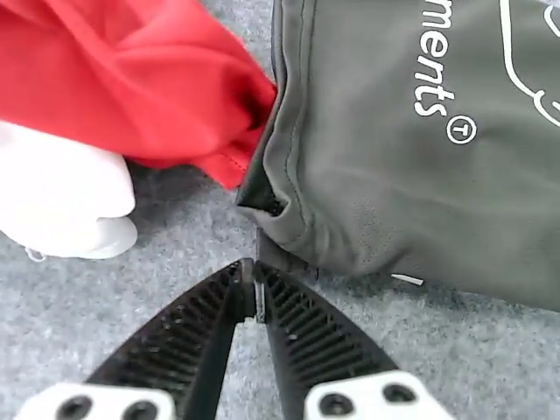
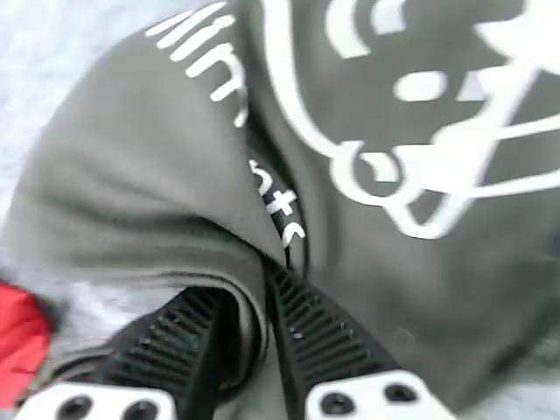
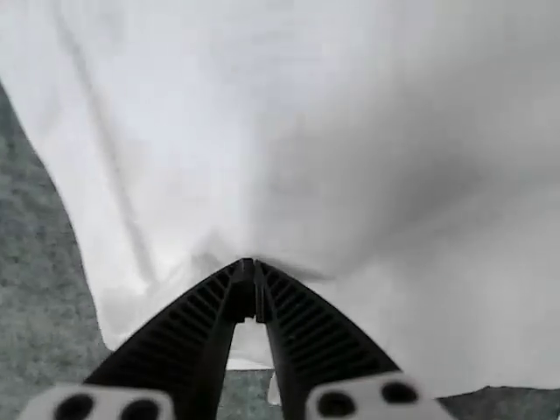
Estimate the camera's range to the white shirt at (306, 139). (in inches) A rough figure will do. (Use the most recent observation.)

5 inches

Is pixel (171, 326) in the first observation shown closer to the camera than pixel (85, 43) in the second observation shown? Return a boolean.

true

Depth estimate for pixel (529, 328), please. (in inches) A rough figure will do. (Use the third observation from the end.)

7 inches

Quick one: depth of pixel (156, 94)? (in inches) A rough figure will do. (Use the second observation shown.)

6 inches

